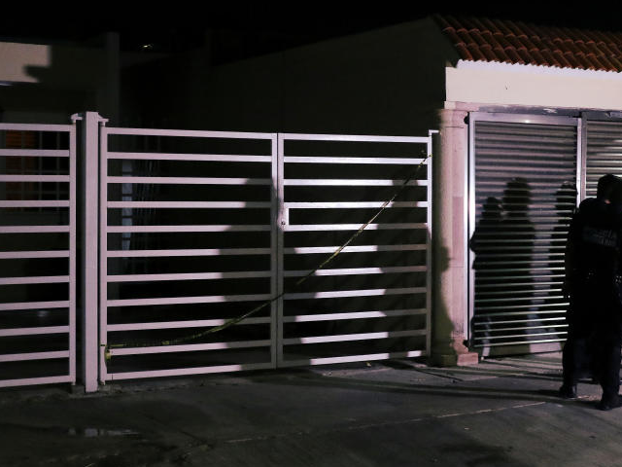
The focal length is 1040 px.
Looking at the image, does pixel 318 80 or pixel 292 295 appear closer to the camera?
pixel 292 295

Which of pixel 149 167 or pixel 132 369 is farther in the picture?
pixel 149 167

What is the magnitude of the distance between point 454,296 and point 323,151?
3619 mm

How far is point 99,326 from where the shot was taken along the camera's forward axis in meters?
8.40

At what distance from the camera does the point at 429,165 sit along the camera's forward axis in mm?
9668

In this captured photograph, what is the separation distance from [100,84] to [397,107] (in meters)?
6.74

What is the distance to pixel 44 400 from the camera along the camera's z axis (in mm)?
8074

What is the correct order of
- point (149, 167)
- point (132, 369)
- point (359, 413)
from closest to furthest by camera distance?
point (359, 413) < point (132, 369) < point (149, 167)

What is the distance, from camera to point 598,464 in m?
6.74

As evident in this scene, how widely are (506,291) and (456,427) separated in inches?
118

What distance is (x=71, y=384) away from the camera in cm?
840

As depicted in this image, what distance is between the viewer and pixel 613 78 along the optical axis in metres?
10.6

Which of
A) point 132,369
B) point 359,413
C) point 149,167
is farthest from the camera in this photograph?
point 149,167

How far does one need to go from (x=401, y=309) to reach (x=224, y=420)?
10.1ft

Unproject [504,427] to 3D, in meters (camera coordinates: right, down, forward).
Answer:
(1.39, 1.39, 7.47)

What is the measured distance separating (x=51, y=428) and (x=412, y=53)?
17.0ft

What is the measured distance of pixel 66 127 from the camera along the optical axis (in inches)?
322

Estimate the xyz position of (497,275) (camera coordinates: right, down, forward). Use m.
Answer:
(1.82, 0.41, 10.16)

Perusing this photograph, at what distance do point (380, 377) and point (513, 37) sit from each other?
3601mm

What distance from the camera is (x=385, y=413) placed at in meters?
7.78

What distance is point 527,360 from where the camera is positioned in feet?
33.1

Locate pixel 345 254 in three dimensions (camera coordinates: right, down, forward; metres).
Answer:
(0.38, 0.23, 11.46)

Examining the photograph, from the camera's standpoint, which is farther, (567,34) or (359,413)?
(567,34)
